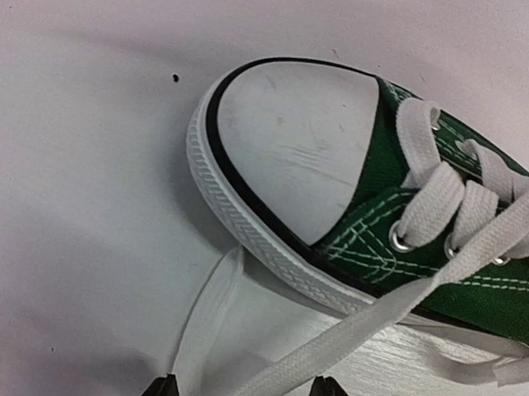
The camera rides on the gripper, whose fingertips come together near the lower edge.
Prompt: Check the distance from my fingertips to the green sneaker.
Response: 2.6 inches

